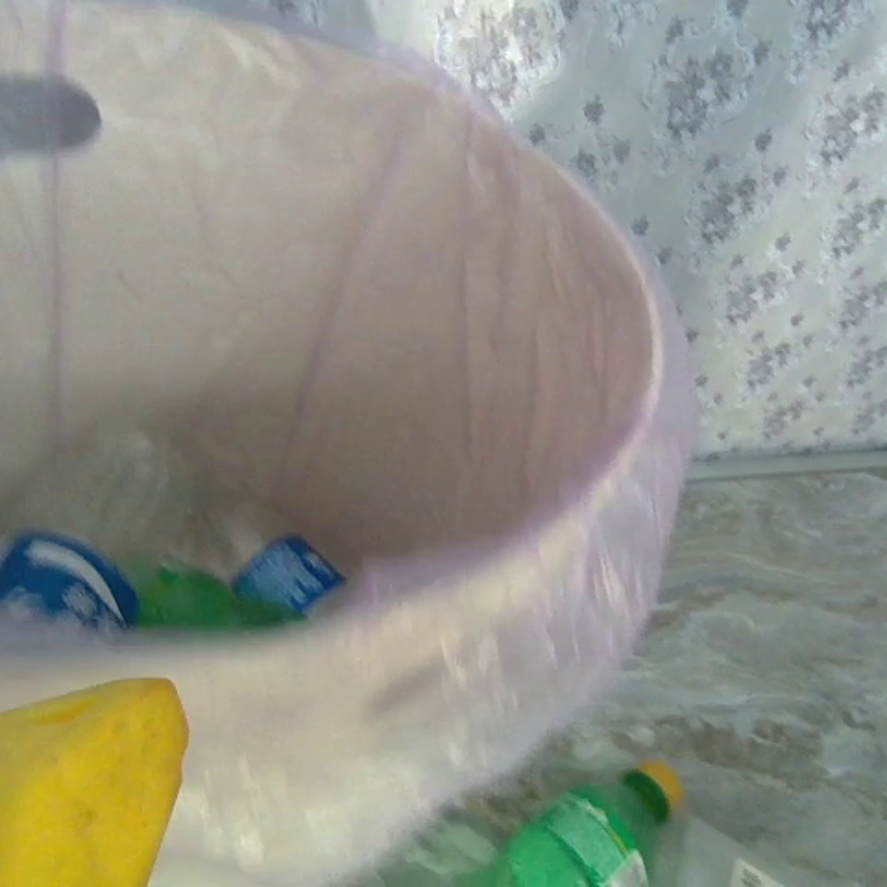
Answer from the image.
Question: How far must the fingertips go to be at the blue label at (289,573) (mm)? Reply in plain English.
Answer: The Euclidean distance from the gripper fingertips to the blue label at (289,573) is 320 mm.

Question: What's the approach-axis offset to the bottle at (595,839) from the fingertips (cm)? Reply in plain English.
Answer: Counting only the direction the gripper points, the bottle at (595,839) is ahead of the jaw tips by 15.6 cm.

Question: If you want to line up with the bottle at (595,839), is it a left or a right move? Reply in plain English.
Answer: With respect to the fingers, the bottle at (595,839) is located on the right.

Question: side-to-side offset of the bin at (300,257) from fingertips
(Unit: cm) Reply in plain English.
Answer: The side offset from the fingertips to the bin at (300,257) works out to 11.1 cm left.

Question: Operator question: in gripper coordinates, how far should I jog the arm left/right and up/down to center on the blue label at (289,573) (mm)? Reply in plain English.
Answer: The sideways and vertical offset from the gripper's axis to the blue label at (289,573) is 134 mm left and 155 mm down.

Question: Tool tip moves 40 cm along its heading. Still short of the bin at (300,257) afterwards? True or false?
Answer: False

